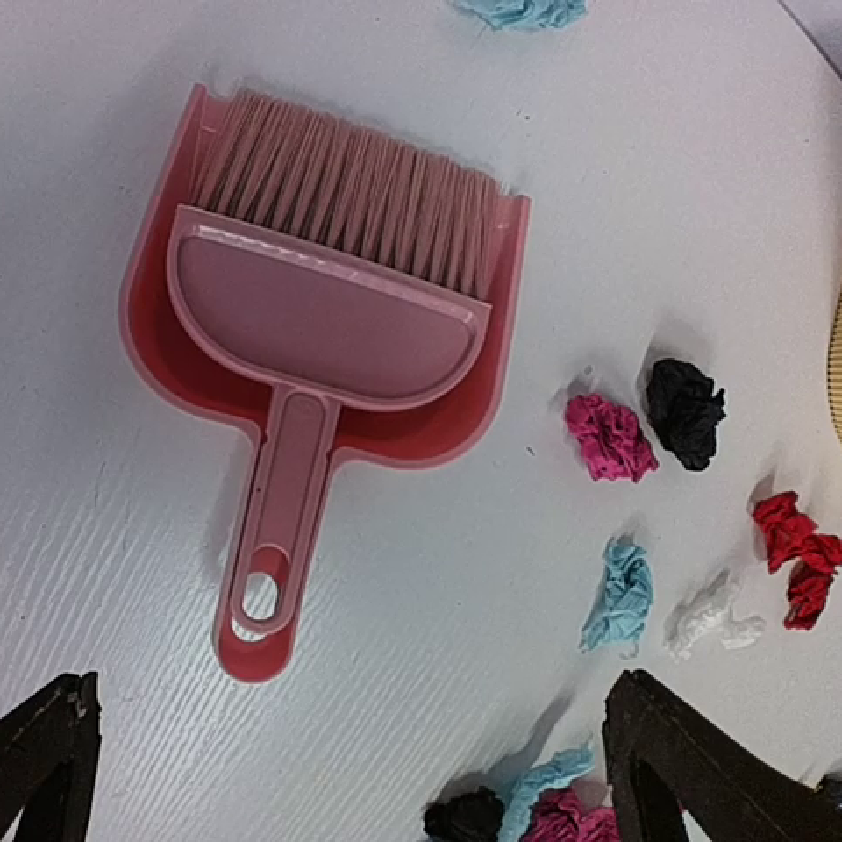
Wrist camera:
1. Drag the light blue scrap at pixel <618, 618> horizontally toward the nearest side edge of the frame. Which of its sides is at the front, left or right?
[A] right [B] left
[A] right
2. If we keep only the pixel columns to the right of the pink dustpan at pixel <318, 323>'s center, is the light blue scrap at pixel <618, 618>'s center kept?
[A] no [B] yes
[B] yes
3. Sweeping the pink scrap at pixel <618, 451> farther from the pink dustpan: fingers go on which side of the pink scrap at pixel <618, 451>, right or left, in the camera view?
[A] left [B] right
[A] left
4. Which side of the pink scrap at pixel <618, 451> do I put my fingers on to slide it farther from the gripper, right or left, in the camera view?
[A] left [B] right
[A] left
